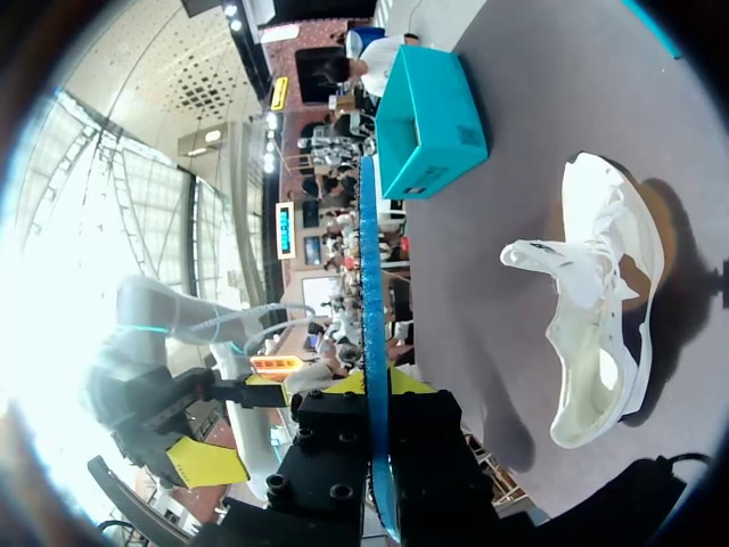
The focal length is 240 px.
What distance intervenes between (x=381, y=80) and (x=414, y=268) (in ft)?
4.50

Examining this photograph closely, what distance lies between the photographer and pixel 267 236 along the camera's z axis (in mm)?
6400

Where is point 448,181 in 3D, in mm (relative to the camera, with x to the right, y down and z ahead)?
(165, -241, 536)

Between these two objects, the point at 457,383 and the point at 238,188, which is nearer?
the point at 457,383

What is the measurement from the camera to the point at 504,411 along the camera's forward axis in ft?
1.27

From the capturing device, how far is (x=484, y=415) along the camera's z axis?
0.46 m

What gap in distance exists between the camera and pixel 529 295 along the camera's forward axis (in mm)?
331

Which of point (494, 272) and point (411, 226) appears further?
point (411, 226)

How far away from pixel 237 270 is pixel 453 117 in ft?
23.17

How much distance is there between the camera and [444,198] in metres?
0.59

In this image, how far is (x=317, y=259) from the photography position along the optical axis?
665.2 centimetres

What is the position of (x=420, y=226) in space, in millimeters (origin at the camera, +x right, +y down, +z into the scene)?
(138, -186, 802)

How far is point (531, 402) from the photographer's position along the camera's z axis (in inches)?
12.27

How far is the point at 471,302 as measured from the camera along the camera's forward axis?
523 millimetres

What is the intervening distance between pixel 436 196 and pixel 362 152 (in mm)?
4657

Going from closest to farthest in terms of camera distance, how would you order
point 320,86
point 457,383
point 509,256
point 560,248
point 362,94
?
point 560,248 < point 509,256 < point 457,383 < point 362,94 < point 320,86

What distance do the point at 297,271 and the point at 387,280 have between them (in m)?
4.69

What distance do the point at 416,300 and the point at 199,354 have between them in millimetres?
6152

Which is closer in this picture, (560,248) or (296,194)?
(560,248)

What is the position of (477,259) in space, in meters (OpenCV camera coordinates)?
(0.206, -0.045, 0.478)

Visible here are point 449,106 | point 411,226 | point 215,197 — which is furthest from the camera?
point 215,197

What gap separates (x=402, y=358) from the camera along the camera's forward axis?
2.65 meters

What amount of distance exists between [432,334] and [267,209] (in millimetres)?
6843
